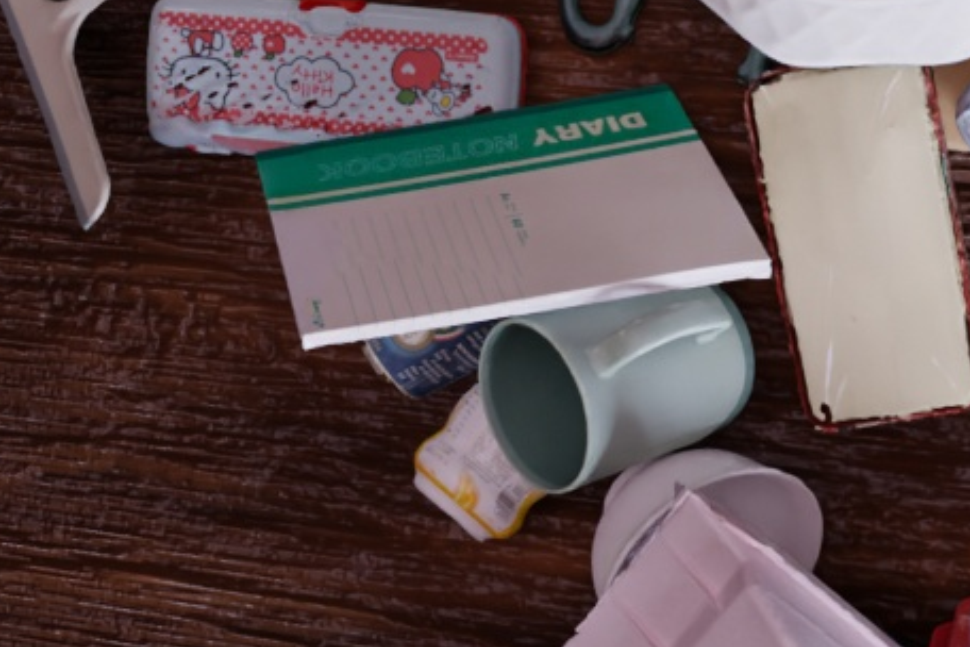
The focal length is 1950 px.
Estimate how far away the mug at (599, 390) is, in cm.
88.5
